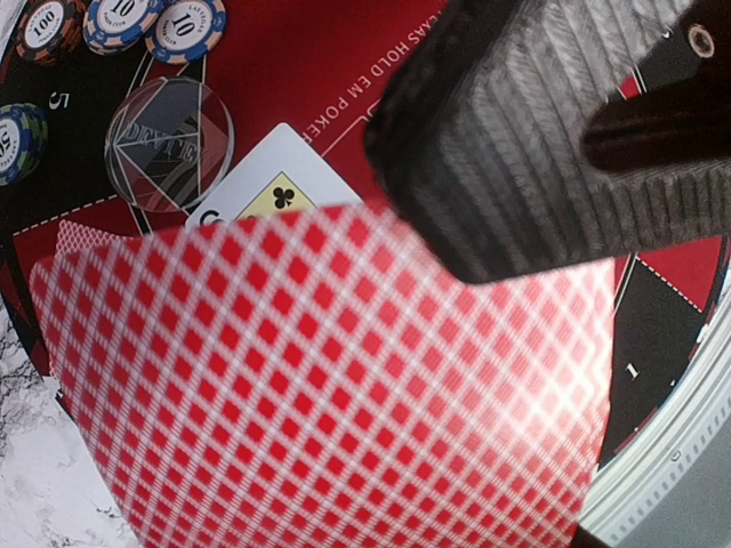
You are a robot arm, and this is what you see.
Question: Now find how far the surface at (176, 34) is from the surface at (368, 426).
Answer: The distance is about 18.3 cm.

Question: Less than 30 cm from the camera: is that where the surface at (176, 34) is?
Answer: Yes.

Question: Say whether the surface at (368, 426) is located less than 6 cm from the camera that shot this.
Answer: Yes.

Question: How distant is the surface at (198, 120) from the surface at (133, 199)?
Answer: Around 4.5 cm, point to point.

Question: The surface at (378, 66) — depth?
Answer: 15.3 cm.

